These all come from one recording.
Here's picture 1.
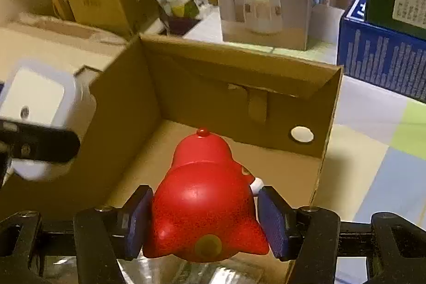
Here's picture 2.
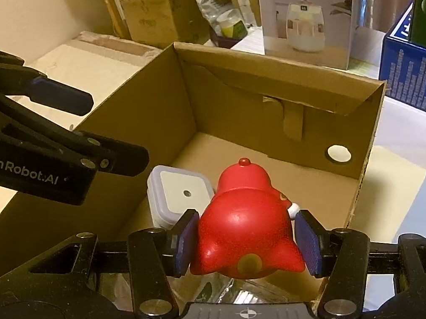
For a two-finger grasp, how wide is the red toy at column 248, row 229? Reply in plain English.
Best guess: 3.7 cm.
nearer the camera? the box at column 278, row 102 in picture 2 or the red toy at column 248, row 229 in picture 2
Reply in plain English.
It's the red toy.
